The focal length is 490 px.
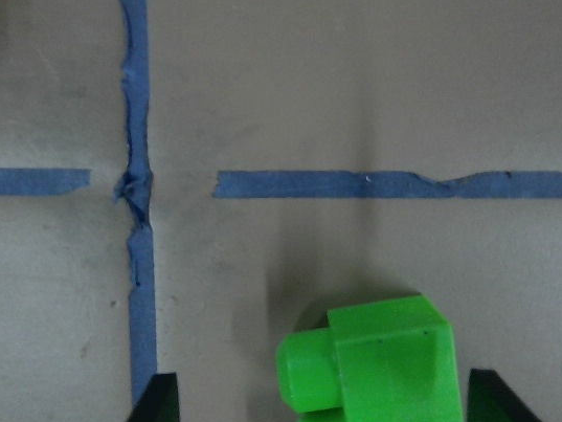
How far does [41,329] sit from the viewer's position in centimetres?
18.7

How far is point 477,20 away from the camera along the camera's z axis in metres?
0.171

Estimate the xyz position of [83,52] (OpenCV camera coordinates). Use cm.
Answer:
(-7.0, -5.6, 17.3)

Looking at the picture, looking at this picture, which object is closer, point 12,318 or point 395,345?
point 395,345

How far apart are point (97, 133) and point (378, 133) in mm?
102

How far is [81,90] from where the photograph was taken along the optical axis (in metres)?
0.175

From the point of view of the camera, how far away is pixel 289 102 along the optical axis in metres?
0.175

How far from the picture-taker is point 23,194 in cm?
18.0

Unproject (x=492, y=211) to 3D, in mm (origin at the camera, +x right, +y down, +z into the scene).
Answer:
(78, 0, 180)

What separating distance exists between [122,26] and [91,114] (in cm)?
3.3

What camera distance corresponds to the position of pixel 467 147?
17.7cm

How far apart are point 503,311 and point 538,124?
0.233ft

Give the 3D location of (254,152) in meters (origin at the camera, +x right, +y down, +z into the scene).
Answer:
(-0.010, -0.021, 0.177)

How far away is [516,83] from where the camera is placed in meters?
0.174

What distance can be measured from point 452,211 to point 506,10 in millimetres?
73

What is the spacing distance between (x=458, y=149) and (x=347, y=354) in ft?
0.275

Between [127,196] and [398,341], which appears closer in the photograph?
[398,341]

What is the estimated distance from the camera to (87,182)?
17.9cm

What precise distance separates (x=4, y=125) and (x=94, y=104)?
0.034m

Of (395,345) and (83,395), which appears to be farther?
(83,395)

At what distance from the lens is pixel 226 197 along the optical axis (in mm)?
180
